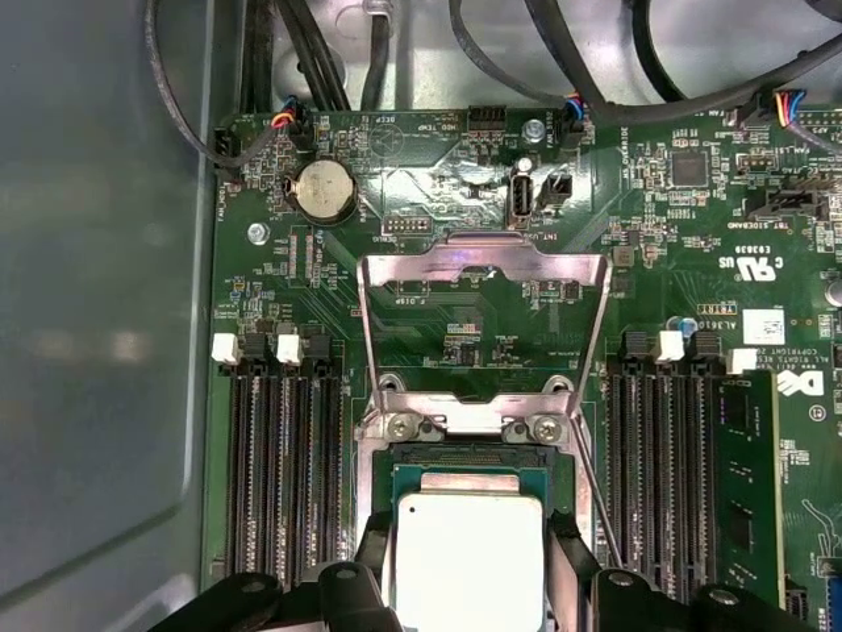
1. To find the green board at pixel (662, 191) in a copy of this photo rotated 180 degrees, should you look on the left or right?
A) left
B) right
A
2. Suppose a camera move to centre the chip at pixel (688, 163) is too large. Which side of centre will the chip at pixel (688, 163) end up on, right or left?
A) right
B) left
B
